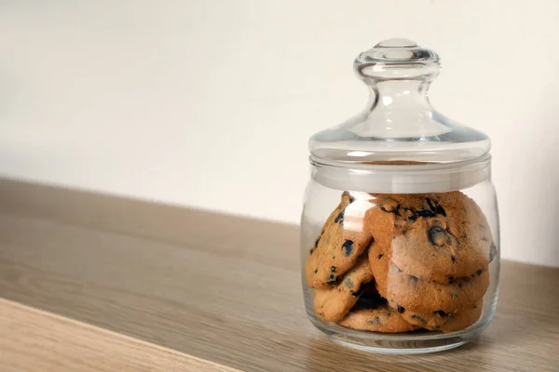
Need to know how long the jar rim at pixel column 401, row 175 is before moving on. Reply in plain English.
About 9 centimetres, I think.
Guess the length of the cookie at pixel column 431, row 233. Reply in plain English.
6 centimetres, roughly.
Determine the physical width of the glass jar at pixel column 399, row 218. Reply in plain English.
About 9 centimetres, judging by the image.
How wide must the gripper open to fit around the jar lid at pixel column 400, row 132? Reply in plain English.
Just about 9 centimetres.
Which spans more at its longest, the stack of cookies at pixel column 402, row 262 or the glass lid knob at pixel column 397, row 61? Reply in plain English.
The stack of cookies, in real size.
